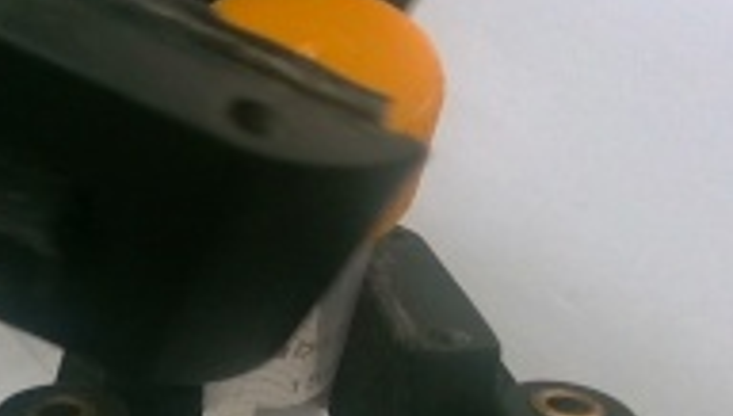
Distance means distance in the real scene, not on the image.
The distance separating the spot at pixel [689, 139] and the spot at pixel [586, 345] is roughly 0.089 metres.
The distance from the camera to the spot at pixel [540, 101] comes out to 0.281 metres.
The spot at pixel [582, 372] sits 0.212 metres from the camera.
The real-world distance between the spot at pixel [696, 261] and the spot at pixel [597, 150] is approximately 0.045 metres.
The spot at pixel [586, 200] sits 0.253 metres from the camera.
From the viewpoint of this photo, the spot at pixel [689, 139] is 0.275 metres away.
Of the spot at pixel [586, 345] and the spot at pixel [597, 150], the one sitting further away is the spot at pixel [597, 150].
